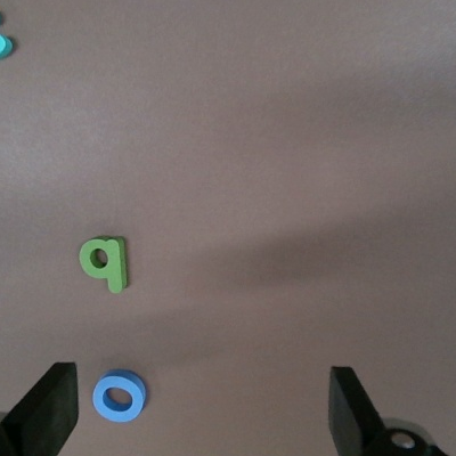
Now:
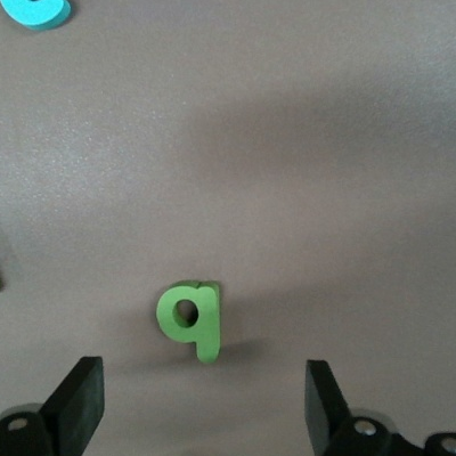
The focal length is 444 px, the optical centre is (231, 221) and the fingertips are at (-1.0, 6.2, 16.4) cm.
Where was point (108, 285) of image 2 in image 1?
[47, 239]
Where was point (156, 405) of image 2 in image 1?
[83, 322]
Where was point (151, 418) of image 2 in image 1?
[80, 331]
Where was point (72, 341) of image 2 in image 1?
[24, 279]
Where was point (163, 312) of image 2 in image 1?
[83, 258]
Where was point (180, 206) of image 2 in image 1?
[95, 184]
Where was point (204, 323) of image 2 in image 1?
[112, 265]
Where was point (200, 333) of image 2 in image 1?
[109, 272]
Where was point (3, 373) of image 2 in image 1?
out of view
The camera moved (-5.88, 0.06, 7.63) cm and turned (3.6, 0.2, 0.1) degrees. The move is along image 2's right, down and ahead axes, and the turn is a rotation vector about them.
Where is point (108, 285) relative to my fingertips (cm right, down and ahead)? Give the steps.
Match in image 1: (47, 239)
Lens distortion: small
With the camera's turn undone = (47, 239) rotated by (-3.6, -0.2, -0.1) degrees = (44, 267)
Shift in x = 44 − 108 = -64 px
Pixels from centre = 44 − 231 = -187 px
Depth = (focal length × move right − pixels from centre × move ahead) ÷ shift = (444 × (-5.88) − (-187) × 7.63) ÷ (-64) = (-2610.72 − (-1426.81)) ÷ (-64) = -1183.91 ÷ (-64) = 18.5 cm
Right of the camera = (x − centre x) × depth ÷ focal length = (108 − 231) × 18.5 ÷ 444 = -5.1 cm
Down from the camera = (y − centre y) × depth ÷ focal length = (285 − 221) × 18.5 ÷ 444 = 2.7 cm
From the fingertips = (right, down, depth) − fingertips = (-5.1, 2.7, 18.5) − (-1.0, 6.2, 16.4) = (-4.1, -3.5, 2.1) cm
If I closed now, would that point be between the fingertips? no
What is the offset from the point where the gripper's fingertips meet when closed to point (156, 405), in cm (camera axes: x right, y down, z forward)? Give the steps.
Match in image 1: (83, 322)
Lens distortion: small
With the camera's turn undone = (83, 322) rotated by (-3.6, -0.2, -0.1) degrees = (79, 352)
Shift in x = 79 − 156 = -77 px
Pixels from centre = 79 − 231 = -152 px
Depth = (focal length × move right − pixels from centre × move ahead) ÷ shift = (444 × (-5.88) − (-152) × 7.63) ÷ (-77) = (-2610.72 − (-1159.76)) ÷ (-77) = -1450.96 ÷ (-77) = 18.8 cm
Right of the camera = (x − centre x) × depth ÷ focal length = (156 − 231) × 18.8 ÷ 444 = -3.2 cm
Down from the camera = (y − centre y) × depth ÷ focal length = (405 − 221) × 18.8 ÷ 444 = 7.8 cm
From the fingertips = (right, down, depth) − fingertips = (-3.2, 7.8, 18.8) − (-1.0, 6.2, 16.4) = (-2.2, 1.6, 2.4) cm
If I closed now, would that point be between the fingertips? no
